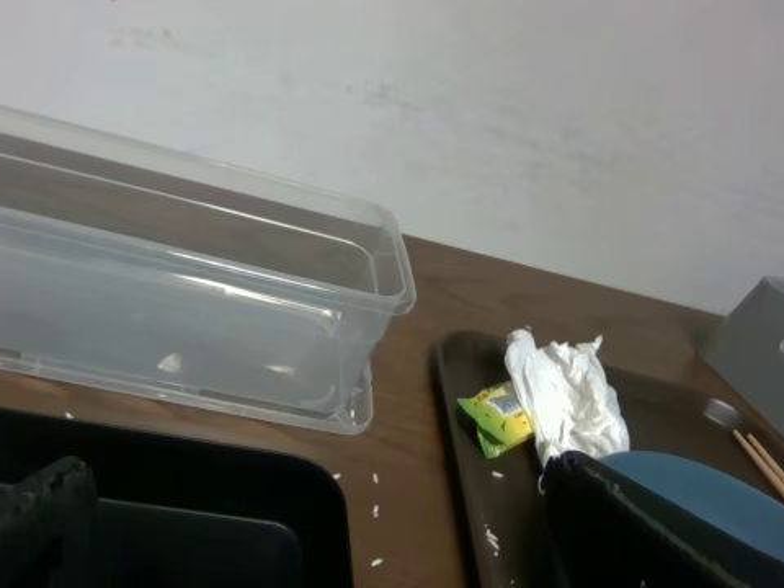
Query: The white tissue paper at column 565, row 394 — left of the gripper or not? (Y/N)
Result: N
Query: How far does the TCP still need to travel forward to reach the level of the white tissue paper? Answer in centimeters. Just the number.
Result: 22.3
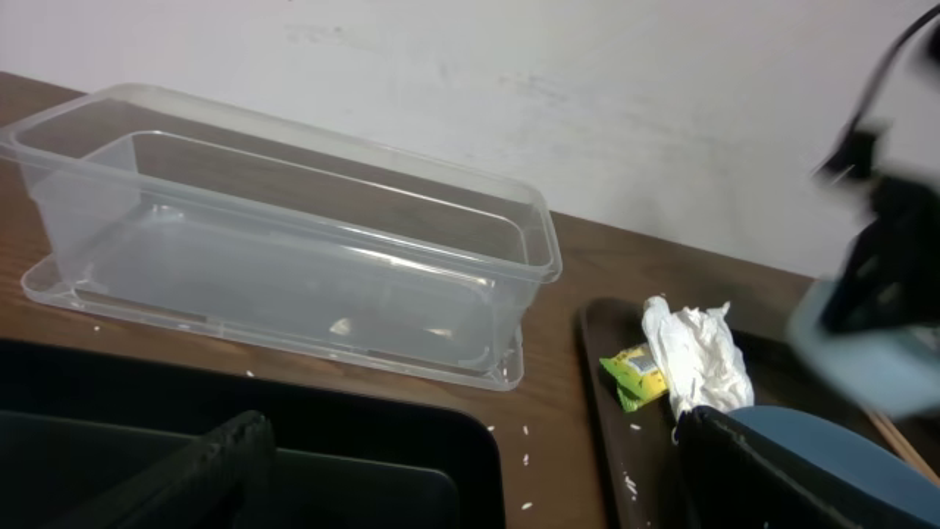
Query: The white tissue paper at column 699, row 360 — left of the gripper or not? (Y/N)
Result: N
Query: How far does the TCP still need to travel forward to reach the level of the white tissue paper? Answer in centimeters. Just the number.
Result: 21.9
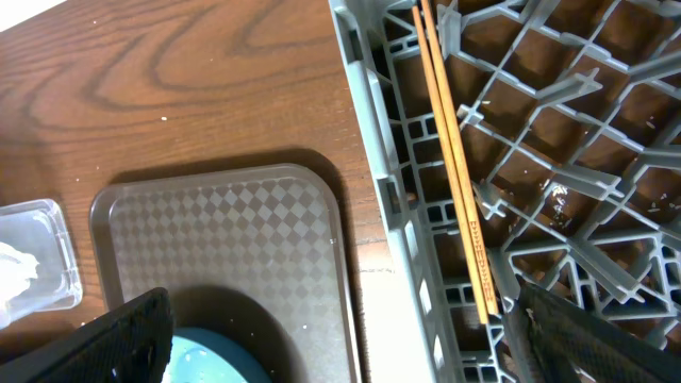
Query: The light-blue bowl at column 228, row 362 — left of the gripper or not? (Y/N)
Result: Y
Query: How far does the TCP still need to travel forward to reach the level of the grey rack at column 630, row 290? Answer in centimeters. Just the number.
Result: 6.1
